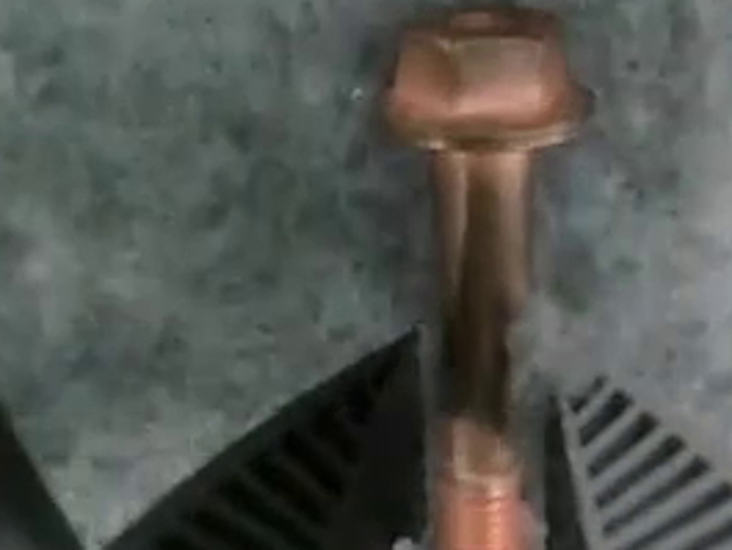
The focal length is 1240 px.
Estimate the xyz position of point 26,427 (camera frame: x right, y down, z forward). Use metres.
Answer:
(-0.034, 0.015, 0.134)

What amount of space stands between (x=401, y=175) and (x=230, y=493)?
0.034 metres

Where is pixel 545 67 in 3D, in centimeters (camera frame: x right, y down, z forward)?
(1.5, -1.8, 10.6)

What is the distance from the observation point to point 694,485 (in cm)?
10.0

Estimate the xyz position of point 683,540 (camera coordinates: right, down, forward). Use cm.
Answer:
(2.4, 2.0, 9.3)

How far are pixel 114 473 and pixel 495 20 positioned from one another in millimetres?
62

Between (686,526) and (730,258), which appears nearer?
(686,526)

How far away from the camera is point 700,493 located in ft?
0.324

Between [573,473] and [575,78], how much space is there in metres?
0.036

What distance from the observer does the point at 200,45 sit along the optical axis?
0.118 metres

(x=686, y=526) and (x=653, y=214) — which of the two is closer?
(x=686, y=526)

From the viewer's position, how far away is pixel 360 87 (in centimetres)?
11.7

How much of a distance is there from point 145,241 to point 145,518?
31 millimetres

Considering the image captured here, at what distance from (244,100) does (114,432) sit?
0.124 ft

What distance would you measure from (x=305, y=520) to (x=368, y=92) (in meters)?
0.040

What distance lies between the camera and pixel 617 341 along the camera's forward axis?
12.3 cm

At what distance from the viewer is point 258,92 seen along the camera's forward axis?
119 mm

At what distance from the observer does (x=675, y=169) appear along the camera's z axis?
116 millimetres

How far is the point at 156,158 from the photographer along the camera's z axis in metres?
0.122

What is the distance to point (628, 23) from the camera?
0.367 ft
